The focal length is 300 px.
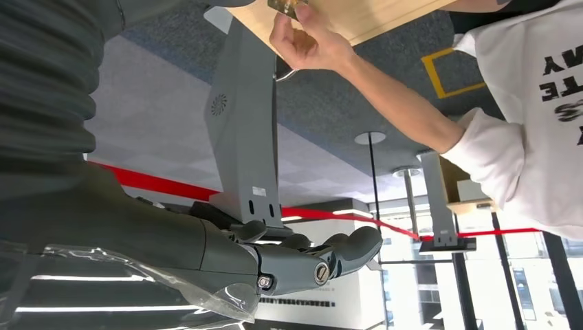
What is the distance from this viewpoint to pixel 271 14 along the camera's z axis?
452mm

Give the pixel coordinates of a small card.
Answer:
(287, 7)

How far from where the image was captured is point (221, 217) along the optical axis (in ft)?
3.047
